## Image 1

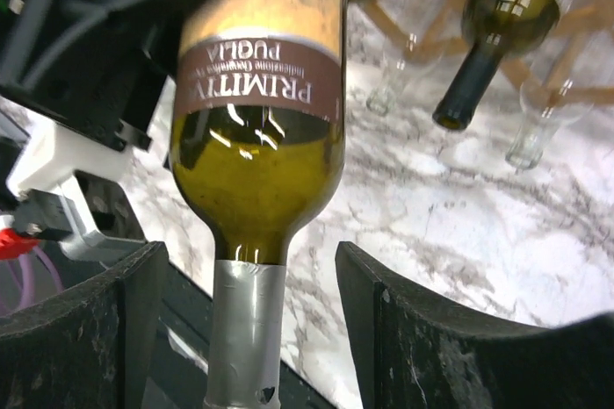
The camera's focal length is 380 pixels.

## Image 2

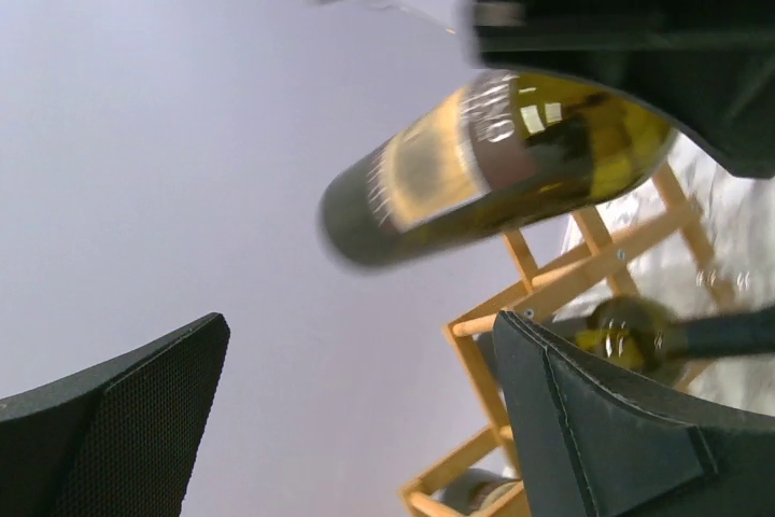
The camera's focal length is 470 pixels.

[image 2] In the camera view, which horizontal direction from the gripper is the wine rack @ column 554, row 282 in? right
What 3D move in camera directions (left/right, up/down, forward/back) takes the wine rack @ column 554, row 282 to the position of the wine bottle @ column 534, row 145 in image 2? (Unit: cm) left 7.1, up 6.0 and back 17.1
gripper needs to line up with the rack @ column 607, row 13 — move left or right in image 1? right
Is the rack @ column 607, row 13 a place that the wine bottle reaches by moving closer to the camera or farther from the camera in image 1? farther
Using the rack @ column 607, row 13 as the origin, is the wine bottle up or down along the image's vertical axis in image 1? down
